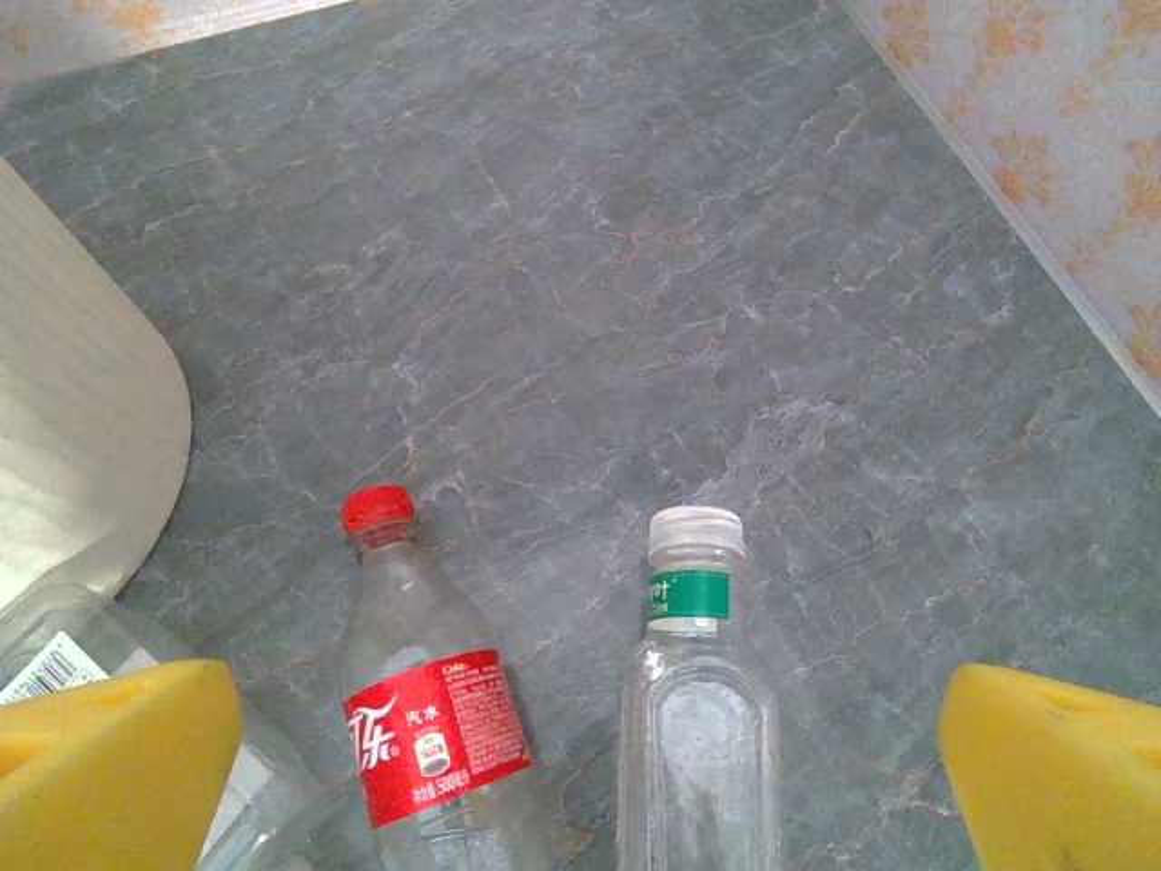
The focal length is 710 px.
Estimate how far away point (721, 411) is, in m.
0.362
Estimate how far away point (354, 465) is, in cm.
35.3
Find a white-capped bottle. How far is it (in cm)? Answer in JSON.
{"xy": [699, 712], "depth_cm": 25.2}
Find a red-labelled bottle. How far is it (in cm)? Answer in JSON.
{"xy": [432, 721], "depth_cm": 24.7}
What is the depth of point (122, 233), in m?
0.412
